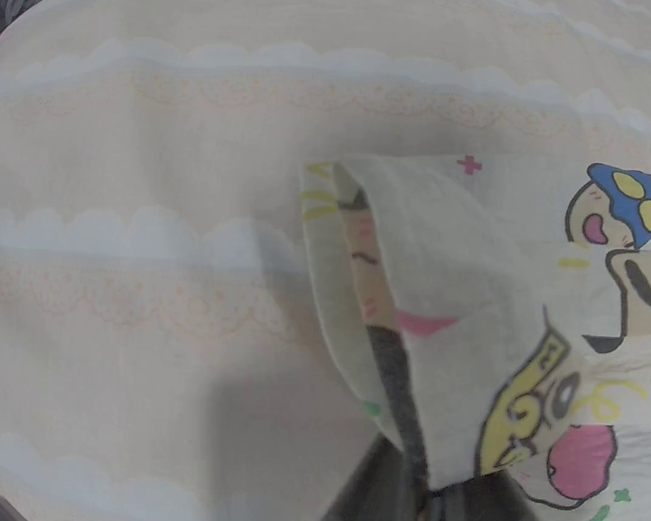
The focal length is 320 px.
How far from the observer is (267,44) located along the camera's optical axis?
11.7 cm

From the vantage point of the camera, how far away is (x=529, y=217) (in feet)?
0.25

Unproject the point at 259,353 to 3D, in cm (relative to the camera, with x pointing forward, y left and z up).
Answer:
(8.6, 1.8, -2.4)

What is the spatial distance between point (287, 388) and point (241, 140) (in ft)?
0.25

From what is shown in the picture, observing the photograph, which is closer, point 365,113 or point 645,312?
point 645,312

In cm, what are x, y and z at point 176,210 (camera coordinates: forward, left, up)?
(9.9, 4.7, 1.5)

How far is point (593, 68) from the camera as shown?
10.7 cm

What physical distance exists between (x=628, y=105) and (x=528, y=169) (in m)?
0.10

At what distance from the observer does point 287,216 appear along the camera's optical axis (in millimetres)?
95

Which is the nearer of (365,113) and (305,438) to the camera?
(305,438)

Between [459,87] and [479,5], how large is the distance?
0.238 feet

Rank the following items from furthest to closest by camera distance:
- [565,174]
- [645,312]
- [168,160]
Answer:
[168,160]
[565,174]
[645,312]

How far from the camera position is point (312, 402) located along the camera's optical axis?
0.08 m

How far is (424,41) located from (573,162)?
0.08 metres

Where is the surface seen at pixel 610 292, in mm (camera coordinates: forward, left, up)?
(60, -73, -10)

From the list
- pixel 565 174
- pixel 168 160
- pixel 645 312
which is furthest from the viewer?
pixel 168 160

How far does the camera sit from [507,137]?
9.8 cm

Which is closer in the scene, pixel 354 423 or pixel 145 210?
pixel 354 423

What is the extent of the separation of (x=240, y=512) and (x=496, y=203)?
11.2 centimetres

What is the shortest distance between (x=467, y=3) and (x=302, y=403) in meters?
0.19

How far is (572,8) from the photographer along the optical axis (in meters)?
0.12

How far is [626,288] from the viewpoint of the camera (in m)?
0.06

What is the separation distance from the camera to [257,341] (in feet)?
0.28
